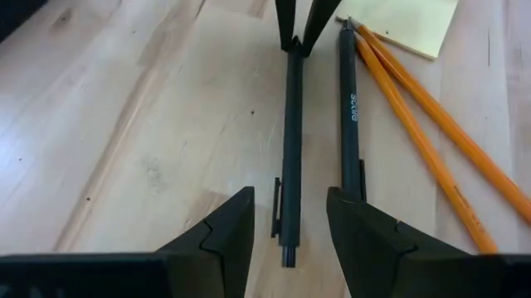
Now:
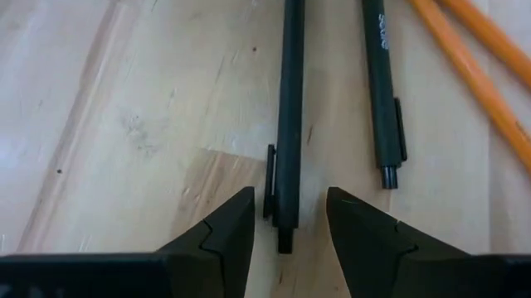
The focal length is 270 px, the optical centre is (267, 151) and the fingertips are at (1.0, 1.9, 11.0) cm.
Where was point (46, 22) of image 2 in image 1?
[94, 80]
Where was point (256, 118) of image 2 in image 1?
[250, 168]
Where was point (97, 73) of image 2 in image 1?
[128, 120]
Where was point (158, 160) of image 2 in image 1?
[169, 195]
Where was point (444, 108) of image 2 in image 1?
[401, 172]
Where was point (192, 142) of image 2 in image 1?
[197, 183]
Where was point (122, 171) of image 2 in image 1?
[138, 203]
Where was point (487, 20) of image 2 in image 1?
[437, 104]
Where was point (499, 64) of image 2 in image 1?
[446, 140]
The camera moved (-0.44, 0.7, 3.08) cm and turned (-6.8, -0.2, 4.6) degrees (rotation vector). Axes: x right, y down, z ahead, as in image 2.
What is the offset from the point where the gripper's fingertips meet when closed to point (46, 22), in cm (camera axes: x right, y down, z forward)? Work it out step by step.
Same point in image 1: (94, 80)
Lens distortion: small
Without the rotation = (94, 80) rotated by (6.8, 0.2, -4.6) degrees = (82, 60)
Parallax in y = 60 - 22 = 38 px
Pixels from centre = 60 - 151 = -91 px
Depth = (focal length * move down - pixels from centre * move ahead) / parallax = (270 * 0.7 - (-91) * 3.08) / 38 = (189 - (-280.28)) / 38 = 469.28 / 38 = 12.3 cm
Right of the camera ≈ -10.2 cm
Down from the camera ≈ -6.0 cm
Offset = (right, down, depth) - fingertips = (-10.2, -6.0, 12.3) - (1.0, 1.9, 11.0) = (-11.2, -7.9, 1.3) cm
If I closed now, would that point be between the fingertips? no
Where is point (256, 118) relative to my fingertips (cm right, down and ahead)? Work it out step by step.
Same point in image 1: (250, 168)
Lens distortion: small
Without the rotation = (250, 168) rotated by (6.8, 0.2, -4.6) degrees = (251, 137)
Parallax in y = 137 - 118 = 19 px
Pixels from centre = 137 - 151 = -14 px
Depth = (focal length * move down - pixels from centre * move ahead) / parallax = (270 * 0.7 - (-14) * 3.08) / 19 = (189 - (-43.12)) / 19 = 232.12 / 19 = 12.2 cm
Right of the camera = (x - centre x) * depth / focal length = (256 - 267) * 12.2 / 270 = -0.5 cm
Down from the camera = (y - centre y) * depth / focal length = (118 - 151) * 12.2 / 270 = -1.5 cm
Offset = (right, down, depth) - fingertips = (-0.5, -1.5, 12.2) - (1.0, 1.9, 11.0) = (-1.5, -3.4, 1.2) cm
If I closed now, would that point be between the fingertips? no
